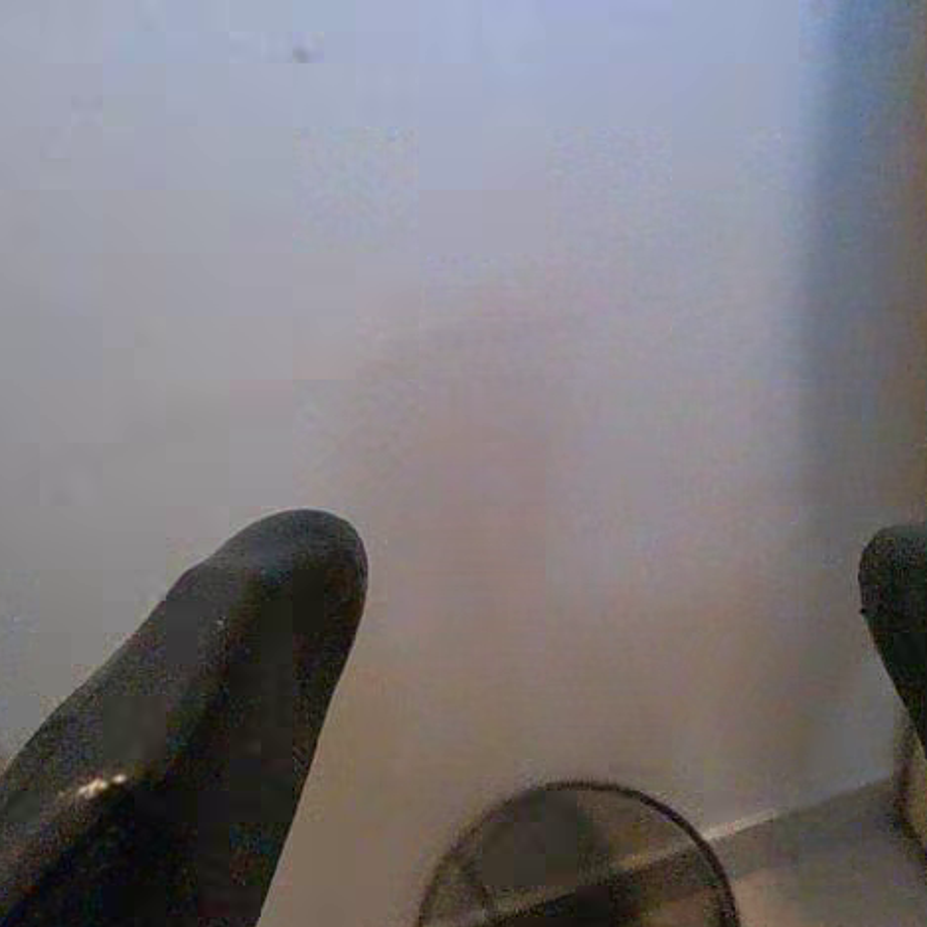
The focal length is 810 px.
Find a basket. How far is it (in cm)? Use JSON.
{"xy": [576, 880], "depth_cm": 78.7}
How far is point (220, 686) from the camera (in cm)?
6.5
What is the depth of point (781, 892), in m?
0.850
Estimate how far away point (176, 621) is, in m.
0.072
